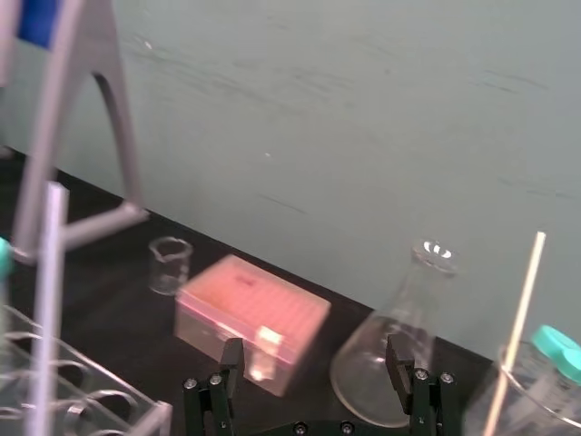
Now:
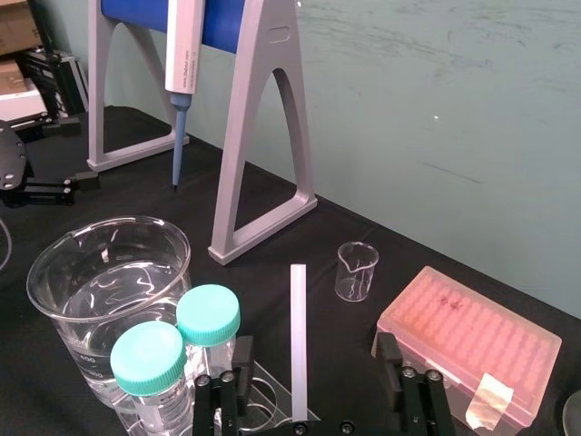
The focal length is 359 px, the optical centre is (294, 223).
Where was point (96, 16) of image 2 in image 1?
out of view
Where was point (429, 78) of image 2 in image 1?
[261, 121]
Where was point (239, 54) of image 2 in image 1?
[53, 52]
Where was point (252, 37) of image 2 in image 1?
[67, 36]
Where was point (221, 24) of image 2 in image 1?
[38, 22]
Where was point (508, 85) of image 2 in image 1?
[319, 131]
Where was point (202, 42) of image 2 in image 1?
[18, 35]
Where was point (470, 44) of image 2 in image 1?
[290, 96]
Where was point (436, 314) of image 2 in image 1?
[232, 289]
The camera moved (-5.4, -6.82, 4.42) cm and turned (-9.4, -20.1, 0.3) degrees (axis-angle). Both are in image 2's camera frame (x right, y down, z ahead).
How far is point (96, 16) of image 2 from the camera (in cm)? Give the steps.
Match in image 1: out of view, so can't triangulate
Depth by eye ~ 43.5 cm
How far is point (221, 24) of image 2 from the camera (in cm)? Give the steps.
Match in image 1: (38, 22)
Lens distortion: small
With the camera's turn undone = (38, 22) rotated by (9.4, 20.1, -0.3) degrees = (179, -19)
Shift in y = -19 - 24 = -43 px
Pixels from centre = -19 - 223 = -242 px
Depth = (focal length * move down - pixels from centre * move ahead) / shift = (359 * (-6.82) - (-242) * 4.42) / (-43) = (-2448.38 - (-1069.64)) / (-43) = -1378.74 / (-43) = 32.1 cm
